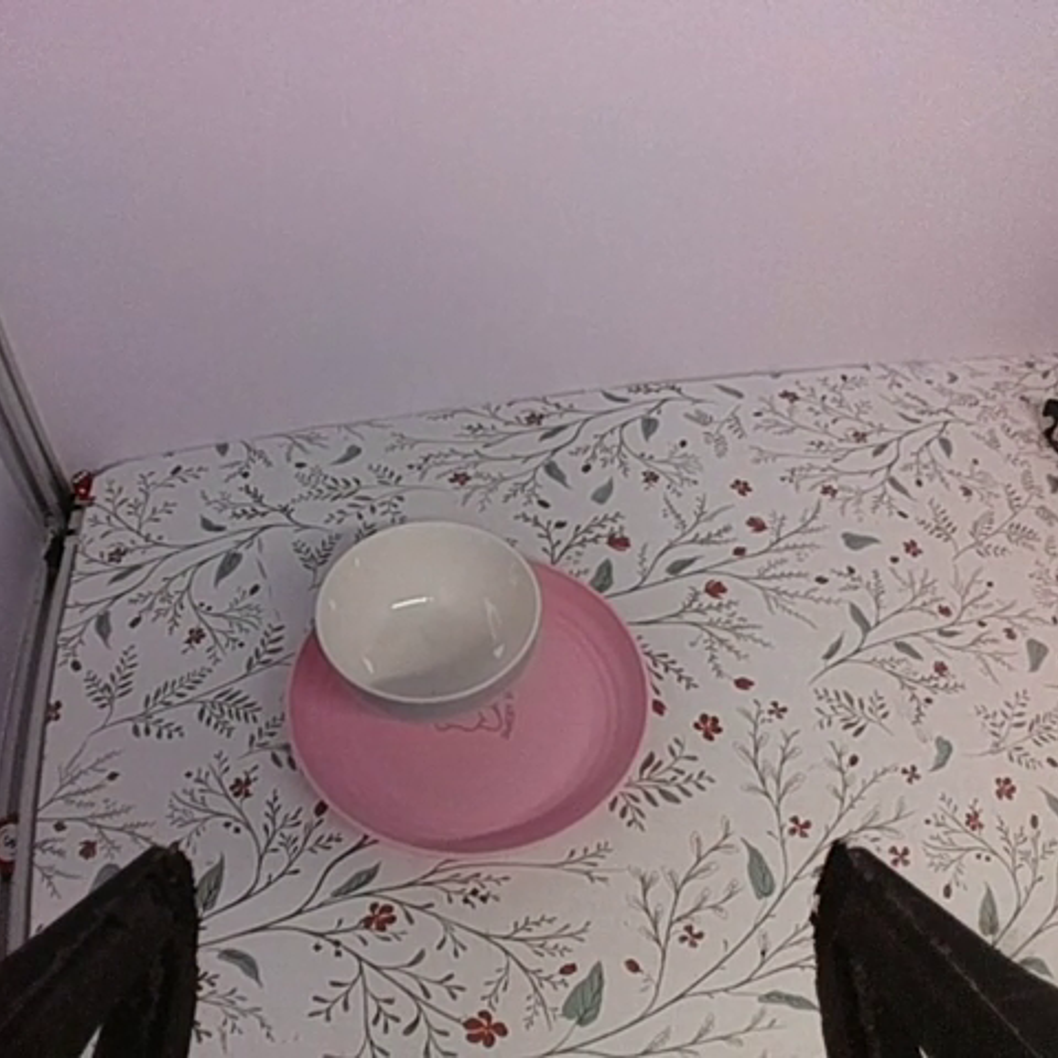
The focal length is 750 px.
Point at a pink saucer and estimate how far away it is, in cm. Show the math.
Pixel: (494, 781)
Edge pixels: (305, 775), (644, 669)
Size in pixels = sqrt((644 - 305)^2 + (775 - 669)^2) = 355 px
Actual size: about 19.3 cm
Depth = focal length * actual size / size in pixels = 750 * 19.3 / 355 = 40.8 cm
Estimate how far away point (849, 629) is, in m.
0.457
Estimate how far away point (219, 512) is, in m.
0.526
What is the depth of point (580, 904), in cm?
33.7
